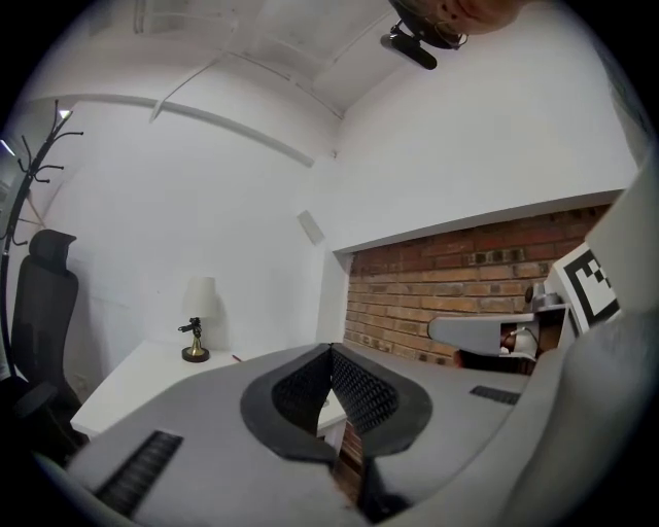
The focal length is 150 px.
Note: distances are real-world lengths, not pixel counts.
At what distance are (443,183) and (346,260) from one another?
0.730 meters

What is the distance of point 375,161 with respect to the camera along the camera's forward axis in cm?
85.9

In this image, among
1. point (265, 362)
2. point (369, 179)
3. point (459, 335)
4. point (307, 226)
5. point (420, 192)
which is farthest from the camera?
point (307, 226)

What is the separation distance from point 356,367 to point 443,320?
102 millimetres

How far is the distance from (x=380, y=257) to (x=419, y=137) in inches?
27.96

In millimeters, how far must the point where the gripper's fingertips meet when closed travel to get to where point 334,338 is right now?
934

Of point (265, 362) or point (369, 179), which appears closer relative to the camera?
point (265, 362)

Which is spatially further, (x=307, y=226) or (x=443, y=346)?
(x=307, y=226)

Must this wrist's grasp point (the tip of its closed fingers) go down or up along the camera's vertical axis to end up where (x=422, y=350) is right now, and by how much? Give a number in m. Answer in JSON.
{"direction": "down", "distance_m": 0.326}

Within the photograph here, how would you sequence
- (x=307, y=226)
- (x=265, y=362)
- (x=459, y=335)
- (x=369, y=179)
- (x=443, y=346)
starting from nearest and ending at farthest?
(x=265, y=362) < (x=459, y=335) < (x=443, y=346) < (x=369, y=179) < (x=307, y=226)

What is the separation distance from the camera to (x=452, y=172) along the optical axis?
477mm

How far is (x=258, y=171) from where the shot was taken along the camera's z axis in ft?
3.059

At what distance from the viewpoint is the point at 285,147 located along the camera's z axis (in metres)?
1.026

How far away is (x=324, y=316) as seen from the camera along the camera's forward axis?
36.45 inches

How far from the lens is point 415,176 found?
2.029 ft

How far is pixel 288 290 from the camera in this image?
0.973 metres

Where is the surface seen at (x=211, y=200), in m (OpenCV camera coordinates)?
(-0.694, -0.370, 0.742)

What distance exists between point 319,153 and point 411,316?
1409 mm

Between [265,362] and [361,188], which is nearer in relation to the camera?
[265,362]

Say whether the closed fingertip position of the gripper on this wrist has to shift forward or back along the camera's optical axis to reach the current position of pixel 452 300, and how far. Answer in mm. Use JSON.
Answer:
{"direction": "forward", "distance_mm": 416}

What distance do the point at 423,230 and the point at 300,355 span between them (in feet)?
2.168

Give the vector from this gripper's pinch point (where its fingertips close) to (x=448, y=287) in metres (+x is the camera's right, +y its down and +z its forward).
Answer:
(0.484, 0.049, 0.441)

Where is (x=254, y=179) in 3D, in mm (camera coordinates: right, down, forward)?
(-507, -564, 911)

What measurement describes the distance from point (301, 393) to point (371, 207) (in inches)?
34.12

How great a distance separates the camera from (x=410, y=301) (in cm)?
67.6

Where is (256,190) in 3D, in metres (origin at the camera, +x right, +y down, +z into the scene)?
(-0.483, -0.478, 0.914)

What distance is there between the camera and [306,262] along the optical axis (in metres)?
1.076
